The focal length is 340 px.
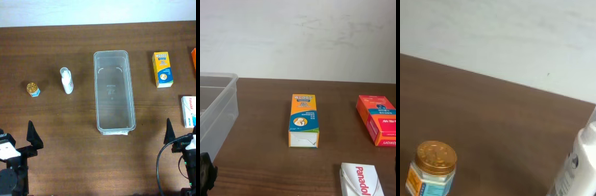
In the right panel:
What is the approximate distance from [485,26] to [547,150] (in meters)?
0.25

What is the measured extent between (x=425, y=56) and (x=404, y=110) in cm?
19.6

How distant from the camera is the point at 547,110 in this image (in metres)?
0.57

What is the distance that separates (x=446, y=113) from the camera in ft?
1.56

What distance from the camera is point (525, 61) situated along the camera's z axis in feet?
2.06

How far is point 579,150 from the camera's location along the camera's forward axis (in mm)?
309

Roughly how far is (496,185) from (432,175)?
100mm

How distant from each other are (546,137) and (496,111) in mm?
81

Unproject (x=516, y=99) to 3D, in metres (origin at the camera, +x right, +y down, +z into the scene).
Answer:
(0.028, 0.003, 0.581)

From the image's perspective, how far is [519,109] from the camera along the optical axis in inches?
21.64

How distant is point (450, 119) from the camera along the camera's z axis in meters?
0.47

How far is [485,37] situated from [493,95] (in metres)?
0.11

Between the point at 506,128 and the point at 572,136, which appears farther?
the point at 572,136

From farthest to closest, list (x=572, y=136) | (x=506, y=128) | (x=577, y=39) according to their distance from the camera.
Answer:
(x=577, y=39), (x=572, y=136), (x=506, y=128)

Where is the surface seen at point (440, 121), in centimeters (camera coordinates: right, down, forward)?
(-7.9, 3.2, 45.2)

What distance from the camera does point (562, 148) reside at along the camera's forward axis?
0.49 metres

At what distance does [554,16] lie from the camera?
0.59 meters

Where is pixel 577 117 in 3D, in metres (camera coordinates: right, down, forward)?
(0.126, 0.032, 0.588)

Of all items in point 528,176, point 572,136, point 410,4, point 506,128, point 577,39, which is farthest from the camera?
point 577,39

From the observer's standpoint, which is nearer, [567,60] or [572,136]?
[572,136]

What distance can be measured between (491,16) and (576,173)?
0.35 metres

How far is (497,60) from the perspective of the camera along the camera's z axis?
2.055ft

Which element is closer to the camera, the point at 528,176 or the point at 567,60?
the point at 528,176
